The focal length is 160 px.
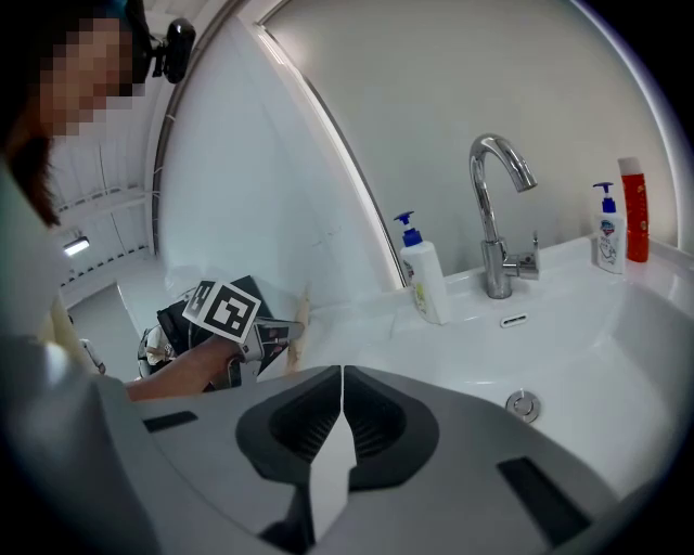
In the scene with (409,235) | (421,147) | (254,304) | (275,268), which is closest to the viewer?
(254,304)

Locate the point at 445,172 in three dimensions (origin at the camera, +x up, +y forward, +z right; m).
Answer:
(0.300, 0.364, 0.274)

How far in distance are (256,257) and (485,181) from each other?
27.63 inches

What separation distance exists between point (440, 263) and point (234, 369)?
1.808 ft

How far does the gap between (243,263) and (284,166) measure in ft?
1.504

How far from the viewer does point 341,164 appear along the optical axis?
0.397 m

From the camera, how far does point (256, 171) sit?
1.465ft

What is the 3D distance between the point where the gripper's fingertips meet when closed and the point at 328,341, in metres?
0.317

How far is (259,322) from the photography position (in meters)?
0.227

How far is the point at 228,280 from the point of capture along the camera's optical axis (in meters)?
0.786

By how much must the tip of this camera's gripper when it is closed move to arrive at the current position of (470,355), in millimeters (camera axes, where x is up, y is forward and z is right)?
(-59, 97, 196)

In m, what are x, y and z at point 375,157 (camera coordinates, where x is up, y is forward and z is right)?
(0.379, 0.429, 0.091)

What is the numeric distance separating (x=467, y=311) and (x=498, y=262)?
103 millimetres

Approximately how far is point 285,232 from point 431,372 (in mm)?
507

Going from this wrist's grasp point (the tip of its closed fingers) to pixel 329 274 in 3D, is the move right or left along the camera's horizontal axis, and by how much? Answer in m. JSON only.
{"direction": "left", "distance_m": 0.041}

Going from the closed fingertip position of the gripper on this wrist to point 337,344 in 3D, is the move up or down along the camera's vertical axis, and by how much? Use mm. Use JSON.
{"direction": "down", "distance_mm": 98}

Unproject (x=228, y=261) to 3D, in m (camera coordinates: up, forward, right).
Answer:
(0.099, 0.719, -0.590)

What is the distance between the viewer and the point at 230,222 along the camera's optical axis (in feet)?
1.981

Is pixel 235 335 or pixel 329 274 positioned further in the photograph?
pixel 329 274

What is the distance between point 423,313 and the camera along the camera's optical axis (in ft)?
0.951

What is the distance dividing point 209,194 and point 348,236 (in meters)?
0.788

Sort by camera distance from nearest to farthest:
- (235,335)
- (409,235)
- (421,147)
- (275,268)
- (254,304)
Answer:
(235,335) < (254,304) < (409,235) < (421,147) < (275,268)

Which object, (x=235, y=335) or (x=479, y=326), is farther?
(x=479, y=326)

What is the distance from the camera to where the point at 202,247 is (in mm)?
849

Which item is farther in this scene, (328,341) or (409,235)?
(328,341)

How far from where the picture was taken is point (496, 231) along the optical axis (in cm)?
21.0

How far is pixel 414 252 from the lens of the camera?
244mm
